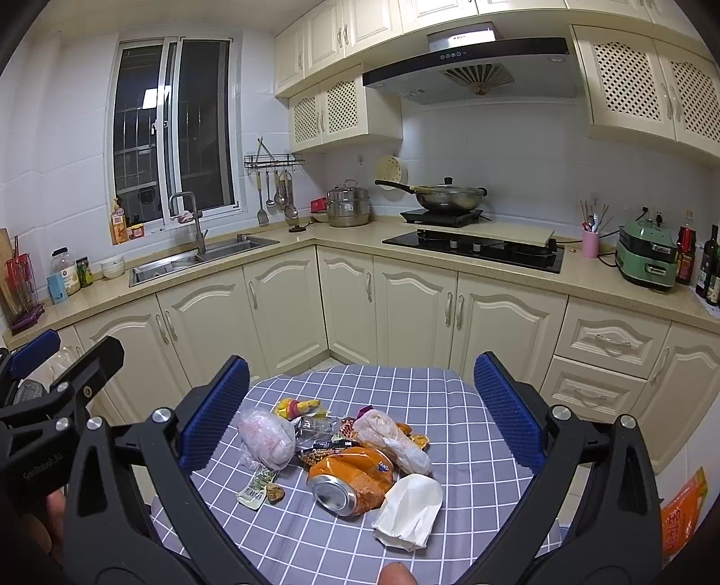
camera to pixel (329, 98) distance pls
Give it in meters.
It's about 1.44 m away.

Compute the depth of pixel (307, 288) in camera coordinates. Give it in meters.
It's about 1.50 m away.

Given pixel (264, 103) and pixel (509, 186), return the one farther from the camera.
That would be pixel (264, 103).

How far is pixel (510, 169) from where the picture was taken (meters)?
About 1.17 m.

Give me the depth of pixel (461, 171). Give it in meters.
About 1.37 m from the camera.

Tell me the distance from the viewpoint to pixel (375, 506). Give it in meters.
I'd say 0.26 m.

